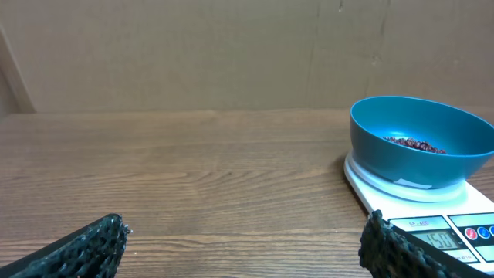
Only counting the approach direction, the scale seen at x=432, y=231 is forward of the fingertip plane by 13.2 cm.
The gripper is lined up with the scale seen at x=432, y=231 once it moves 20.5 cm to the right and 14.0 cm down.
